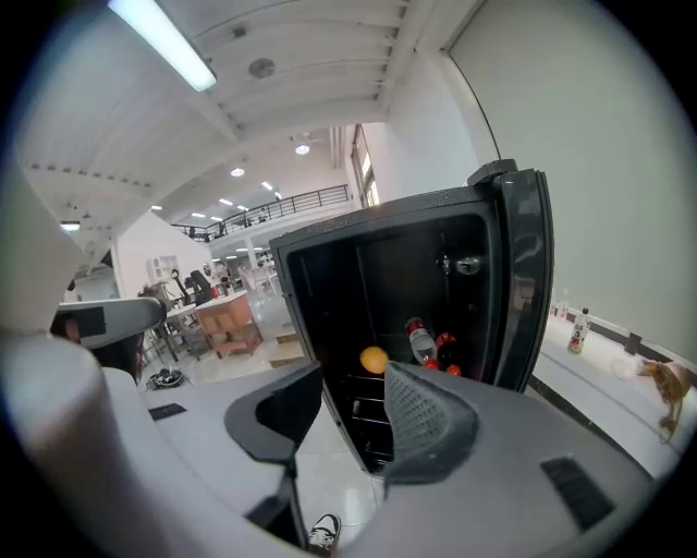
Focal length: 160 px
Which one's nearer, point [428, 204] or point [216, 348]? Point [428, 204]
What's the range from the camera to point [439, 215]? 0.196 metres
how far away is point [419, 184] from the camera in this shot 1.707 metres
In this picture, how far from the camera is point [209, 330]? 1.873 metres
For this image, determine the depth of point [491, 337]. 0.199 metres
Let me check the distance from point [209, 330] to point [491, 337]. 2.854 metres
